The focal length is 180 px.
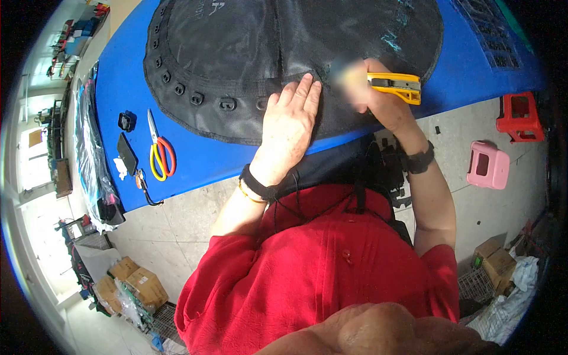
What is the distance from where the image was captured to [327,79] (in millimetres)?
292

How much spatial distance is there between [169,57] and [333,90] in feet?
1.459

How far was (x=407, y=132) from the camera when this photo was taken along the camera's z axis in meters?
0.223

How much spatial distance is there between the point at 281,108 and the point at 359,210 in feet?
0.835

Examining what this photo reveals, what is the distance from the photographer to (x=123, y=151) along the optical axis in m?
0.481

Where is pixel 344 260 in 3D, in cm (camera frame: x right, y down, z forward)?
(7.8, 10.9, 19.9)

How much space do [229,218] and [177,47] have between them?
472 millimetres

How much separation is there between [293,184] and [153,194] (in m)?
0.439

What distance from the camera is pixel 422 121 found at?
83.1 centimetres

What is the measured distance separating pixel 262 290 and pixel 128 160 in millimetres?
628

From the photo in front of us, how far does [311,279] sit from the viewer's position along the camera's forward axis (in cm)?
18.4

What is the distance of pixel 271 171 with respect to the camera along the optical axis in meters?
0.285

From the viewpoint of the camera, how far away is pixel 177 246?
5.209 ft

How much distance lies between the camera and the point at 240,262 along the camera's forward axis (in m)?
0.246

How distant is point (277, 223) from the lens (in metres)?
0.373

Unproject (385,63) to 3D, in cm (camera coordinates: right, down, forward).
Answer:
(19.6, -20.8, 25.6)

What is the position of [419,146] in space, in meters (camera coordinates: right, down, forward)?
(0.215, -0.042, 0.223)
